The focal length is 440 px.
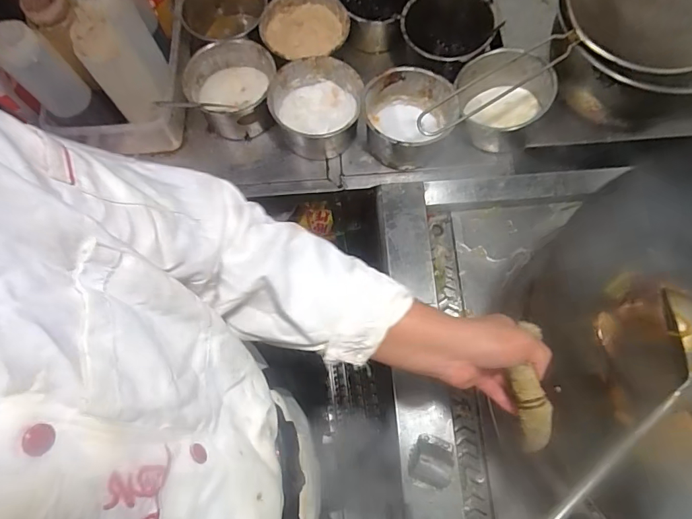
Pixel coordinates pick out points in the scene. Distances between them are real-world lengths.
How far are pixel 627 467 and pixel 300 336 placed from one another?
16.23 inches

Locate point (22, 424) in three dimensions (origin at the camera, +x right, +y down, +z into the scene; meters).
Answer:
(-0.143, 0.073, 0.196)

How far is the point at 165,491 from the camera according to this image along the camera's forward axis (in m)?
0.258

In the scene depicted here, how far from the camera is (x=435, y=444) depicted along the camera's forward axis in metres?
0.619

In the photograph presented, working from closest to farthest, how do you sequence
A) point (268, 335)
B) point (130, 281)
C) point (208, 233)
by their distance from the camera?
point (130, 281) → point (208, 233) → point (268, 335)

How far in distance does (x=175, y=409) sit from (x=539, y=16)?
925 millimetres

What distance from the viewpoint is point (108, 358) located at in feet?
0.765

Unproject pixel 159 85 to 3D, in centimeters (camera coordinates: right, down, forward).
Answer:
(-28.6, -26.7, 67.9)

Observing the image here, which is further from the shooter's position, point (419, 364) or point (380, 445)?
point (380, 445)

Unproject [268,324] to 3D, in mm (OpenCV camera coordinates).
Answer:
(-68, 57, 389)

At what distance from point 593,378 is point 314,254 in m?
0.457

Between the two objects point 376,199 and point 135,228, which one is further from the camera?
point 376,199

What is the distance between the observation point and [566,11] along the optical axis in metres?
0.631

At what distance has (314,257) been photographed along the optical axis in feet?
1.274

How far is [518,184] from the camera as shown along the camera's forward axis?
0.743 meters

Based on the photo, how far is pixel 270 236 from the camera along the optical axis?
369mm

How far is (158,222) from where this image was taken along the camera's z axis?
0.974 ft

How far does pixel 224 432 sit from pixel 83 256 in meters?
0.163

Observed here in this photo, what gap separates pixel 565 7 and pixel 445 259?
1.328 feet

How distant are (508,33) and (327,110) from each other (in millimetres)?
407

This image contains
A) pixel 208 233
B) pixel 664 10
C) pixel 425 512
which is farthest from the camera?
pixel 664 10

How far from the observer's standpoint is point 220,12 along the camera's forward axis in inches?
33.14

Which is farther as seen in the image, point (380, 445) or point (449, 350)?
point (380, 445)
